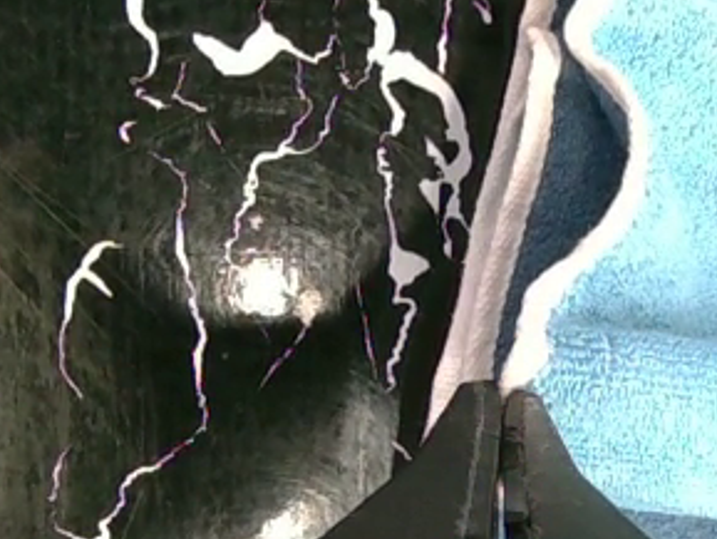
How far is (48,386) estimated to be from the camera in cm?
17.6

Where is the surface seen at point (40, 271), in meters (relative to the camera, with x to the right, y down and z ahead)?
(-0.053, 0.001, 0.175)

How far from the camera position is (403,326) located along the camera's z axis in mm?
193

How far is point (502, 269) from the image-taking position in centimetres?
16.6

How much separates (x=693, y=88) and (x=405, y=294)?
6.8 centimetres

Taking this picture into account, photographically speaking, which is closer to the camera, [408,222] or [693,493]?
[693,493]

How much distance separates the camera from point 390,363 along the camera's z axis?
0.193 meters

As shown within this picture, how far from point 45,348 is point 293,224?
4.8cm

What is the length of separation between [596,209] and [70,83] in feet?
0.307

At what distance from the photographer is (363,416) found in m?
0.192

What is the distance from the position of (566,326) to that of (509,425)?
3.6 cm

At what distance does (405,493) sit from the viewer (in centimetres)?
10.0

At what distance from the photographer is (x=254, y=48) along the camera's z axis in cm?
18.2

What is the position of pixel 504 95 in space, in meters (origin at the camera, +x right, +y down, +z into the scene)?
(0.030, -0.035, 0.196)

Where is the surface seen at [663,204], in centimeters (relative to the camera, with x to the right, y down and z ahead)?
(5.8, -1.2, 17.7)

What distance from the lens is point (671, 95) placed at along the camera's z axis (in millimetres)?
176

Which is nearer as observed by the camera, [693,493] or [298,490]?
[693,493]

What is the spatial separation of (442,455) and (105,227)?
89 millimetres

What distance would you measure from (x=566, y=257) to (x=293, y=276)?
0.173 feet

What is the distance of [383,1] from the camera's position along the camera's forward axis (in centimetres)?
18.8
